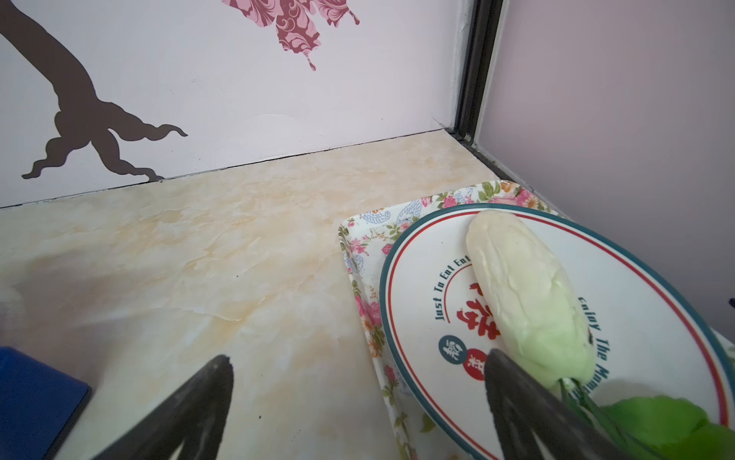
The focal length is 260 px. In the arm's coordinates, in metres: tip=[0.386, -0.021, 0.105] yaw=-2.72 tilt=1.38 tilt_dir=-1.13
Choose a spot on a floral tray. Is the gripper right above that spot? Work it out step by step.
Floral tray: pixel (365, 247)
Going straight down, the gripper lands at: (375, 451)
Error right in the image ≈ -0.002 m
Error up in the image ≈ 0.154 m
Image right, in the arm's axes = (cos(yaw), sin(yaw)) = (cos(-2.72), sin(-2.72)) = (-0.912, -0.409)
Image up, in the arm's axes = (-sin(yaw), cos(yaw)) = (0.409, -0.912)
Move = error right * image right + error up * image up = -0.002 * (-0.912, -0.409) + 0.154 * (0.409, -0.912) = (0.065, -0.140) m
Target = tip + move = (0.386, -0.021) + (0.065, -0.140) = (0.451, -0.161) m
Length of the move = sqrt(0.065^2 + (-0.140)^2) = 0.154 m
Lined up (within 0.02 m)? 0.154 >= 0.02, so no
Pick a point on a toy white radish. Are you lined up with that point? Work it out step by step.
Toy white radish: pixel (524, 294)
Going straight down, the gripper lands at: (375, 451)
Error right in the image ≈ 0.102 m
Error up in the image ≈ 0.062 m
Image right, in the arm's axes = (cos(yaw), sin(yaw)) = (cos(-2.72), sin(-2.72)) = (-0.912, -0.409)
Image up, in the arm's axes = (-sin(yaw), cos(yaw)) = (0.409, -0.912)
Move = error right * image right + error up * image up = 0.102 * (-0.912, -0.409) + 0.062 * (0.409, -0.912) = (-0.068, -0.098) m
Target = tip + move = (0.386, -0.021) + (-0.068, -0.098) = (0.318, -0.119) m
Length of the move = sqrt((-0.068)^2 + (-0.098)^2) = 0.119 m
Lined up (within 0.02 m)? 0.119 >= 0.02, so no
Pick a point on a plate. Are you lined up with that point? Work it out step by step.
Plate: pixel (436, 278)
Going straight down, the gripper lands at: (375, 451)
Error right in the image ≈ 0.059 m
Error up in the image ≈ 0.104 m
Image right, in the arm's axes = (cos(yaw), sin(yaw)) = (cos(-2.72), sin(-2.72)) = (-0.912, -0.409)
Image up, in the arm's axes = (-sin(yaw), cos(yaw)) = (0.409, -0.912)
Move = error right * image right + error up * image up = 0.059 * (-0.912, -0.409) + 0.104 * (0.409, -0.912) = (-0.011, -0.119) m
Target = tip + move = (0.386, -0.021) + (-0.011, -0.119) = (0.375, -0.140) m
Length of the move = sqrt((-0.011)^2 + (-0.119)^2) = 0.120 m
Lined up (within 0.02 m)? 0.120 >= 0.02, so no
